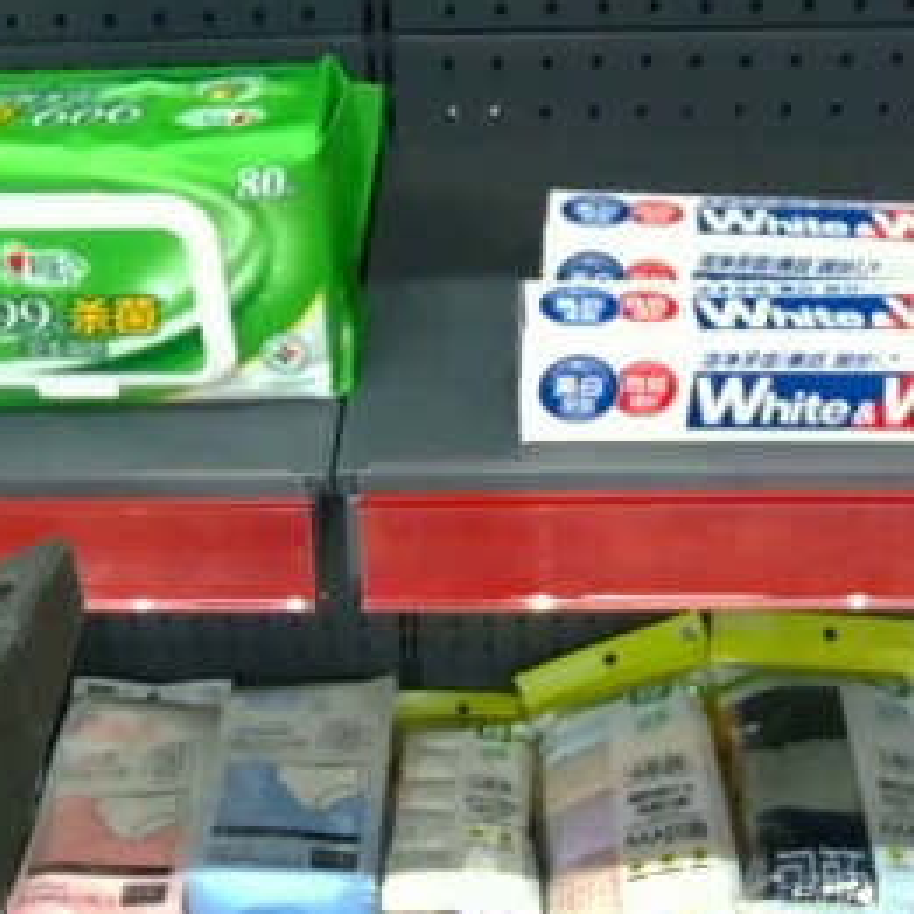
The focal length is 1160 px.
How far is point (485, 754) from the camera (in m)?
0.79
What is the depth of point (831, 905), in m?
0.63
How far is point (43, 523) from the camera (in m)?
0.38
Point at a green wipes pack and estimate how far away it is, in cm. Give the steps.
Position in the image: (61, 232)
Endpoints: (40, 72), (49, 401)
Apparent size = √((49 - 40)² + (401 - 72)²) = 329 px
Real size ≈ 10.7 cm
Distance = focal length · real size / apparent size = 1160 · 10.7 / 329 = 37.7 cm
